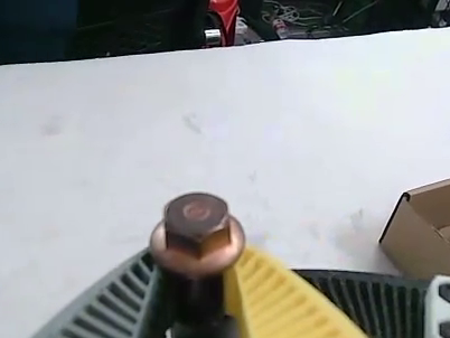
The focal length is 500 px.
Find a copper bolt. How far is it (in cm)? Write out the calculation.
Location: (197, 241)
Edge pixels: (181, 273), (218, 198)
Size in pixels = √((218 - 181)² + (273 - 198)²) = 84 px
Actual size ≈ 1.8 cm
Depth = focal length · actual size / size in pixels = 500 · 1.8 / 84 = 10.7 cm
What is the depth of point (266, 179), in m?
0.391
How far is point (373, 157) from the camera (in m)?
0.434
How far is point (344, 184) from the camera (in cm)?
40.0
